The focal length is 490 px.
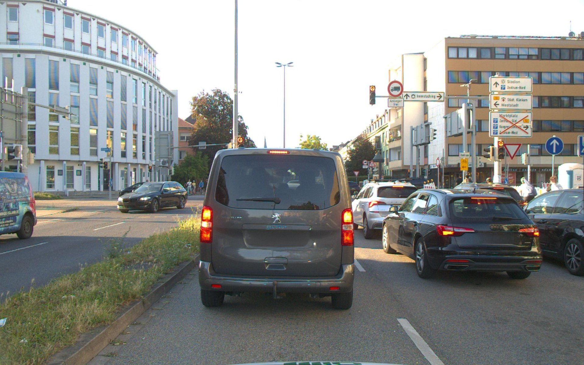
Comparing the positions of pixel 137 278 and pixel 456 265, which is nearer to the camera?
pixel 137 278

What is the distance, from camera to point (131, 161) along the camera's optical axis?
6651cm

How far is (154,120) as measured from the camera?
243 ft

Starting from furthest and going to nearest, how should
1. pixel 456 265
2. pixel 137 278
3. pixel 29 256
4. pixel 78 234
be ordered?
pixel 78 234
pixel 29 256
pixel 456 265
pixel 137 278

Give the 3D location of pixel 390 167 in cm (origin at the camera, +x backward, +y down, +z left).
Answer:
(-7287, -166, -1391)

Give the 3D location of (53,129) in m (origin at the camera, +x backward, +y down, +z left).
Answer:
(-57.54, -5.56, 28.45)

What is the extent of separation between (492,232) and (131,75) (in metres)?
66.2

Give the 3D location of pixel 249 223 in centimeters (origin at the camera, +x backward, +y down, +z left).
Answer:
(-546, 47, 52)

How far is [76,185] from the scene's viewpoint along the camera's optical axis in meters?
60.4

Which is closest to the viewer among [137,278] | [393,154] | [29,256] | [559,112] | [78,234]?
[137,278]

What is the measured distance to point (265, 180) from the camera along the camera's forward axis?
5508 mm

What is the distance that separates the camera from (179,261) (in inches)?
323

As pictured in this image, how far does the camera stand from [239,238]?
5.46 meters

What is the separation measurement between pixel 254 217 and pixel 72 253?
6837 mm

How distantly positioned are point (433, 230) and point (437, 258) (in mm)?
404

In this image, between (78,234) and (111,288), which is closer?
(111,288)

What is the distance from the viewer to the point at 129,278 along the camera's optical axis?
6.30m

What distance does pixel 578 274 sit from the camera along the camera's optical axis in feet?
28.3

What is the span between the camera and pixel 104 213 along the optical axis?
2426 cm

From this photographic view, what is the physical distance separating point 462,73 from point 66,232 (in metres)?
54.2

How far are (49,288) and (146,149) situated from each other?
67366mm

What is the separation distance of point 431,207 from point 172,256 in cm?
438
